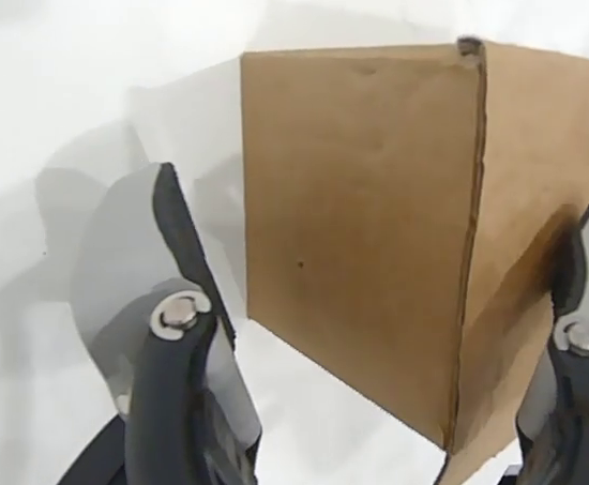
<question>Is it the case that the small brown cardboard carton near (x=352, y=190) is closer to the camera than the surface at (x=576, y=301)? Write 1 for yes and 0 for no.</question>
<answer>0</answer>
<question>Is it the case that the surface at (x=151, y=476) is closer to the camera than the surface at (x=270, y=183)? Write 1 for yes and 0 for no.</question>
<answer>1</answer>
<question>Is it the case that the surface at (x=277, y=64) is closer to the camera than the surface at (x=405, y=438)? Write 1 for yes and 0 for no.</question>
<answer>1</answer>
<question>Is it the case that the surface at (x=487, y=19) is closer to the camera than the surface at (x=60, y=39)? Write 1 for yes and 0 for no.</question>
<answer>0</answer>
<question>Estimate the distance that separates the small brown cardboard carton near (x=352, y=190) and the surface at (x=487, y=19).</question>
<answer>134mm.</answer>
